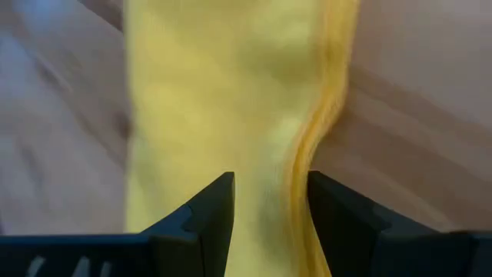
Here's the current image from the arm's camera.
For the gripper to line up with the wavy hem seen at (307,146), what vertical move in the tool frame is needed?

Shift 1.0 cm up to line up.

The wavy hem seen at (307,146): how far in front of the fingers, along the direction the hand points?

Roughly 1.5 cm.

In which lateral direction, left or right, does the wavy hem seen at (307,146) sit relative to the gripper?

I'd say right.

